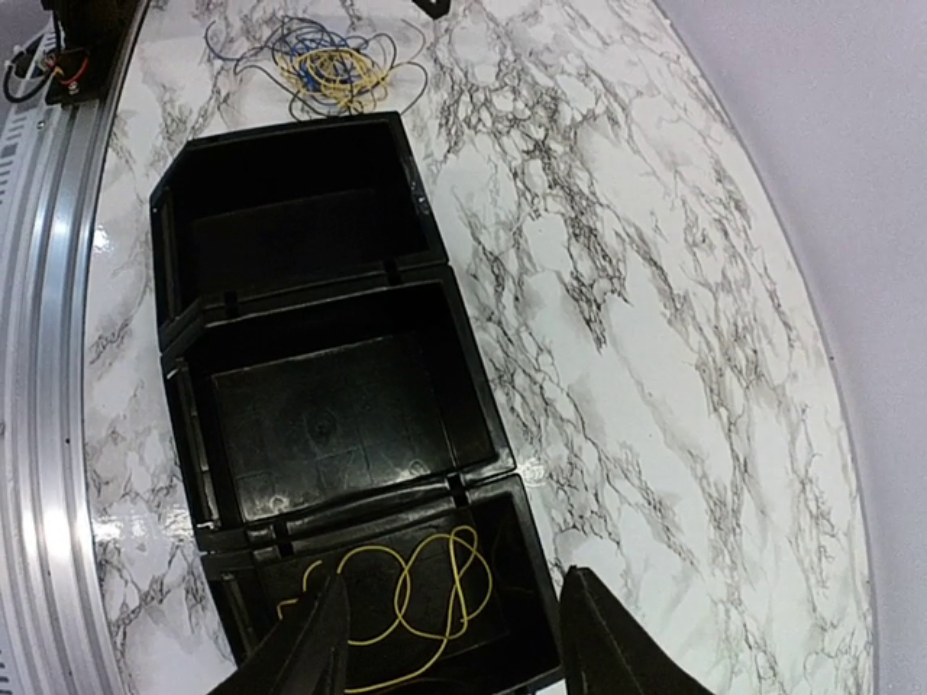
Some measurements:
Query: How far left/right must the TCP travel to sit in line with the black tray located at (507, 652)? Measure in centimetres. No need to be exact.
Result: right by 3 cm
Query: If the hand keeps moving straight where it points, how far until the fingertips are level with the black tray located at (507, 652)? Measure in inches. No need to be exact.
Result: 4 in
